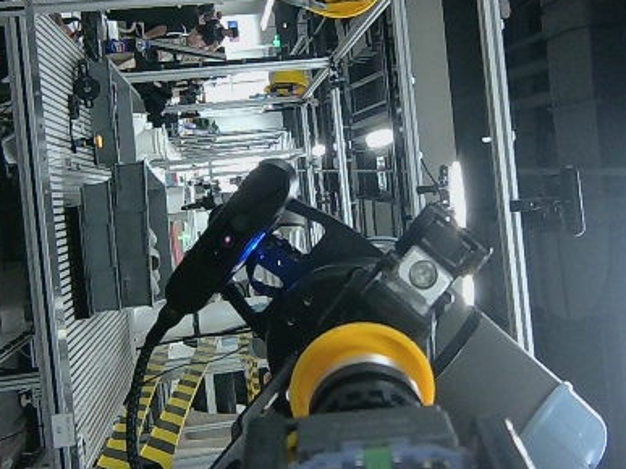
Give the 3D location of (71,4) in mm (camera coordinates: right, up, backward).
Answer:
(-593, 567, -1821)

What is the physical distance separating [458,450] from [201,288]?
23.3 centimetres

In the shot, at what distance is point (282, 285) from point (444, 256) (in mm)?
117

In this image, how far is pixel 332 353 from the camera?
19.7 cm

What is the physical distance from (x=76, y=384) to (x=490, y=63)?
4.248 feet

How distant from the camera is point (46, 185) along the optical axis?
6.044 feet

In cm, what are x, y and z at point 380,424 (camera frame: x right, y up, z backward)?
(1.4, -4.0, -16.1)

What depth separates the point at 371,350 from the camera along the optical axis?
19.6cm

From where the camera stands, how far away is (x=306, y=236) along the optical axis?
371 millimetres

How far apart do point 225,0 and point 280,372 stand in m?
1.669

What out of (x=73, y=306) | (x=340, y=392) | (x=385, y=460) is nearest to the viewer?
(x=385, y=460)

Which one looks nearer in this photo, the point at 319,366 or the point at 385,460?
the point at 385,460

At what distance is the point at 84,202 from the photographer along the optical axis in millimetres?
2008

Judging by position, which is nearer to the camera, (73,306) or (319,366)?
(319,366)

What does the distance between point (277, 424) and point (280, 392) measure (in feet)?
0.441

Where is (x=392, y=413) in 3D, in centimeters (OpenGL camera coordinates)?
(1.7, -3.9, -16.5)

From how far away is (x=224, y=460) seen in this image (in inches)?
11.32

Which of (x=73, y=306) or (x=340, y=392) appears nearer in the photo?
(x=340, y=392)

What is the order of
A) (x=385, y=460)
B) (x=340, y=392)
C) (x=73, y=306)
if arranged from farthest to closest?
(x=73, y=306), (x=340, y=392), (x=385, y=460)

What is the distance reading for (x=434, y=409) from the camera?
0.539 feet

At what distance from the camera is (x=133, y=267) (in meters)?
2.039

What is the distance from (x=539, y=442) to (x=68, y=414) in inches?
63.45

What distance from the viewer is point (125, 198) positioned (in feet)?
6.698
